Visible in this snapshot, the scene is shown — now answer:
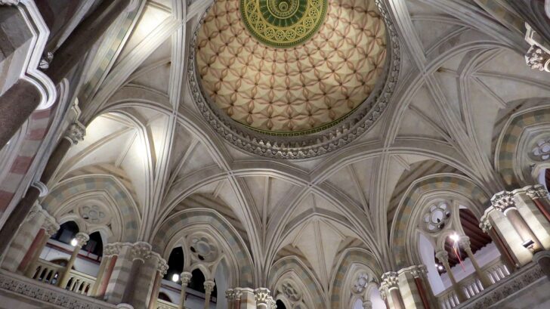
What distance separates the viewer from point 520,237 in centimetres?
978

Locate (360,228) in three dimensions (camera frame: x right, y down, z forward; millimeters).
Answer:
(3070, 2650, 13711)

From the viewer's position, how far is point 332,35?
14938mm

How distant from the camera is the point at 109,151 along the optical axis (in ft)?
40.4

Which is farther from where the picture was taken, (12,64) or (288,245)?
(288,245)

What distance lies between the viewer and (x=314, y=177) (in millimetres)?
14164

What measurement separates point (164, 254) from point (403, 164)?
8.55 metres

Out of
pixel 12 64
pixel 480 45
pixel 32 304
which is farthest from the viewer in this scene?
pixel 480 45

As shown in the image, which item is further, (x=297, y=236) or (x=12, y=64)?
(x=297, y=236)

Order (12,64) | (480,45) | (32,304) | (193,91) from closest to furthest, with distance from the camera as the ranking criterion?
(12,64), (32,304), (480,45), (193,91)

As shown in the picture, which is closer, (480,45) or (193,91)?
(480,45)

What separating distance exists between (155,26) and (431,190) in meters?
10.0

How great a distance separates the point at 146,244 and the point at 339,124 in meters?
7.99

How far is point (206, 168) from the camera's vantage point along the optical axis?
13.7 metres

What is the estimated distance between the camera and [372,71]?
14.4 metres

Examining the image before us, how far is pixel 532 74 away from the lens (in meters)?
10.8

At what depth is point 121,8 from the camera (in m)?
7.06

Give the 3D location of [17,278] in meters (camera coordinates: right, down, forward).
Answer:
(-5.60, 2.70, 8.34)

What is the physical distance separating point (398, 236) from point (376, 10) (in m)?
7.97

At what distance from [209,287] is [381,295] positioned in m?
5.55

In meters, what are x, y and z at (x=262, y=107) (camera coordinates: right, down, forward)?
(-0.51, -1.90, 15.55)

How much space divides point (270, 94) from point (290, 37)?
7.84 feet

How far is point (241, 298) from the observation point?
1238cm
